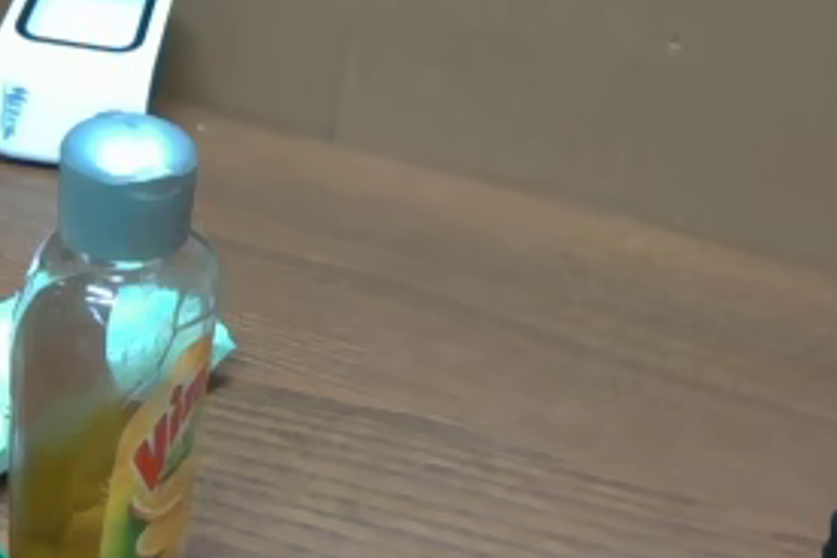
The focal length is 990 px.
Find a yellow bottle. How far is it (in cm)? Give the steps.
Pixel: (116, 453)
Opposite edges: (9, 401), (195, 425)
Size in the image = √((195 - 9)² + (425 - 401)²) = 188 px
Real size ≈ 4.5 cm
Distance from the camera = focal length × real size / size in the image = 990 × 4.5 / 188 = 23.7 cm
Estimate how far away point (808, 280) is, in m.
0.58
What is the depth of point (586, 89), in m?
0.60
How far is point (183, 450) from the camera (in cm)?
24.9
